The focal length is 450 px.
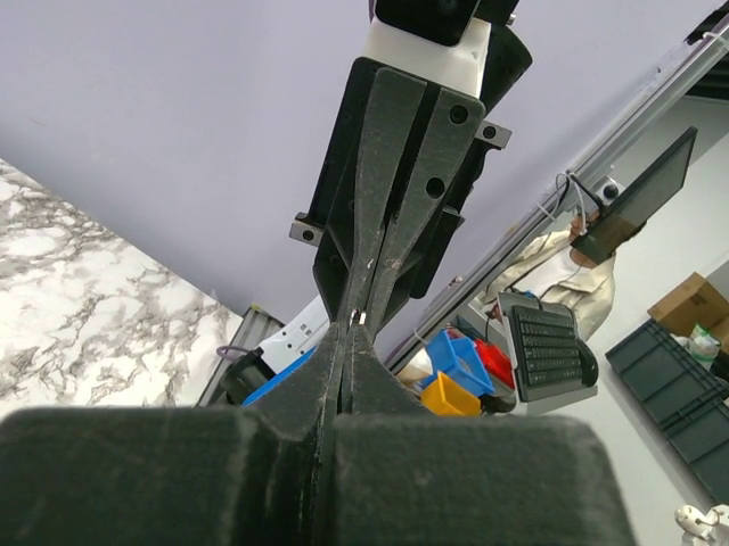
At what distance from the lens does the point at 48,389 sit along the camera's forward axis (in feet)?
1.719

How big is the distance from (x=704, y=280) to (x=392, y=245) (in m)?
2.783

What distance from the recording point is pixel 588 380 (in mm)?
919

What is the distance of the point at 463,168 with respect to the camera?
0.720 ft

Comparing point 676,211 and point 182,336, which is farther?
point 676,211

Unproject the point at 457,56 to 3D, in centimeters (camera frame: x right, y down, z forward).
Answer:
(4.1, -10.1, 20.1)

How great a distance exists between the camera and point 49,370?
54.1 centimetres

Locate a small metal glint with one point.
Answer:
[359, 320]

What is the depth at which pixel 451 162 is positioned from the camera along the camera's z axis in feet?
0.614

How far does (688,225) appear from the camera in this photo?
266.3 centimetres

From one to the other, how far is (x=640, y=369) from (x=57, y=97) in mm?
2693

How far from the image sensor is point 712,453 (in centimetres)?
191.7

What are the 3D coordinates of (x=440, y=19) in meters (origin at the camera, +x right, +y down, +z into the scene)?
(0.031, -0.111, 0.190)

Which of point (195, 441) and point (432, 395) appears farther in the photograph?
point (432, 395)

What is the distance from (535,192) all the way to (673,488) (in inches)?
76.90

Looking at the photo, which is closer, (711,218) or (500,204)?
(500,204)

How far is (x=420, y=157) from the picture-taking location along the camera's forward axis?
0.611ft

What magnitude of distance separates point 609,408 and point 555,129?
222.4cm
